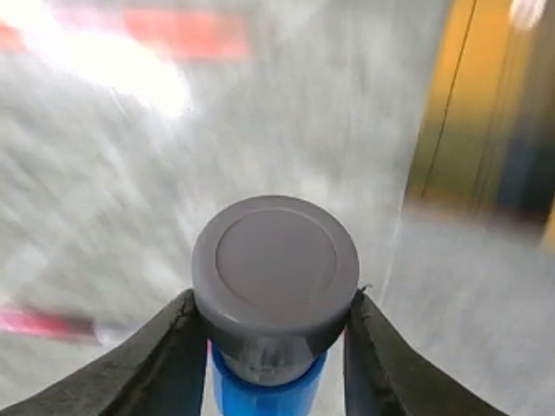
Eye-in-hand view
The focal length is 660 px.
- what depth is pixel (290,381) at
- around 0.144 meters
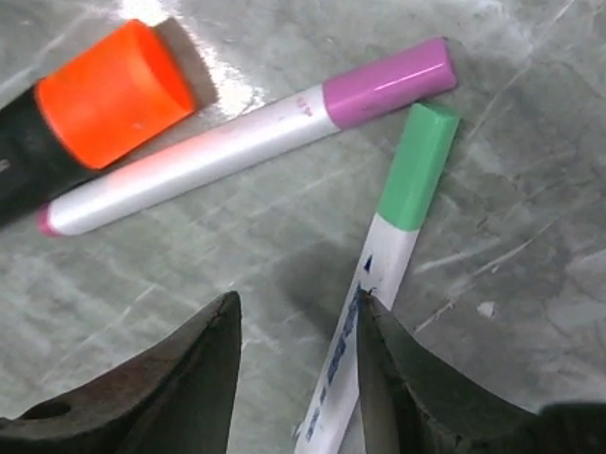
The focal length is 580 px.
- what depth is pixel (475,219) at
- around 0.151 meters
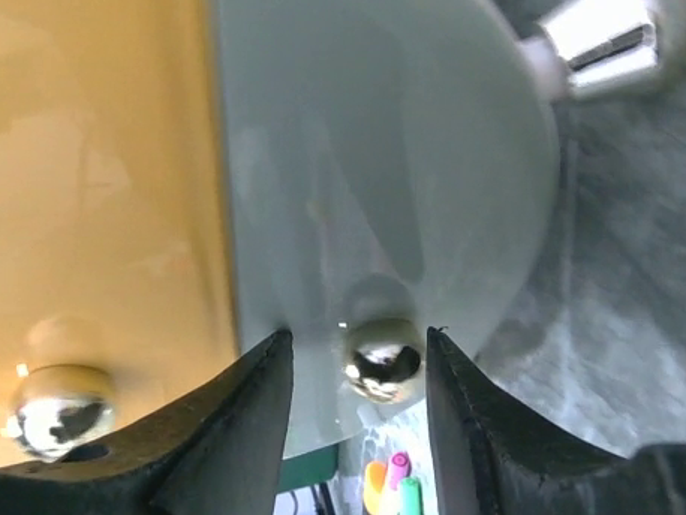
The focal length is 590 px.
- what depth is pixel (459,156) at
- around 0.112 meters
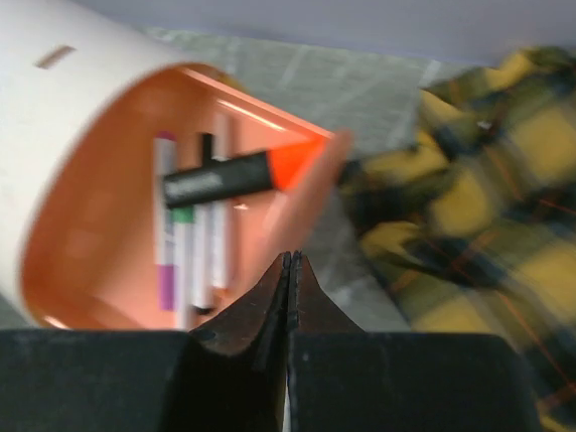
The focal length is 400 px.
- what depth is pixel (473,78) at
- around 0.395 meters
